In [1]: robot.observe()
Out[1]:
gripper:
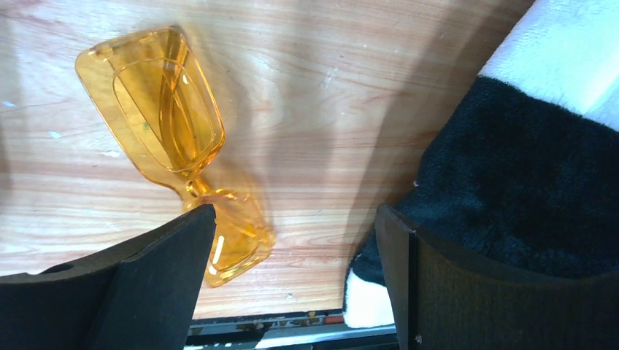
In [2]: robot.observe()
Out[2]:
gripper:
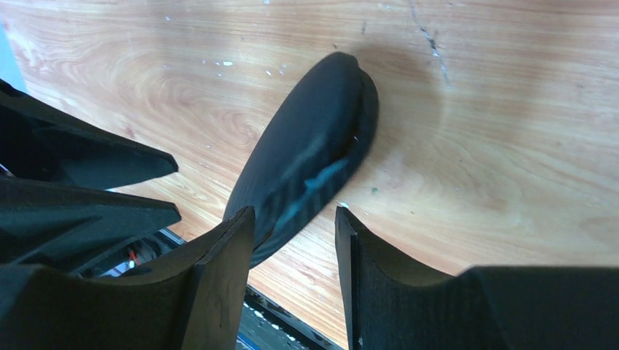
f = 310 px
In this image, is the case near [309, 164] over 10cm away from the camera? yes
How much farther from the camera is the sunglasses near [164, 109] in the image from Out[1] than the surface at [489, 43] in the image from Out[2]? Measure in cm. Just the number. 3.5
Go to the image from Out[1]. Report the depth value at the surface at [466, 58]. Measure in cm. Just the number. 18.5
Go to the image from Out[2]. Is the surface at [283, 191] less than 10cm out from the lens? no
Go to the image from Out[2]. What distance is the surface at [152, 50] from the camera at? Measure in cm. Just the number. 26.6
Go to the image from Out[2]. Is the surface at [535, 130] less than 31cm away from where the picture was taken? yes
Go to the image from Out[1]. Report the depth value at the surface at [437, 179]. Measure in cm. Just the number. 15.9
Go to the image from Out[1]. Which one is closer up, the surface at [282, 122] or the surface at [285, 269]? surface at [282, 122]
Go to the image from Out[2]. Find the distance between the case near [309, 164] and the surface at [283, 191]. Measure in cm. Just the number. 1.9
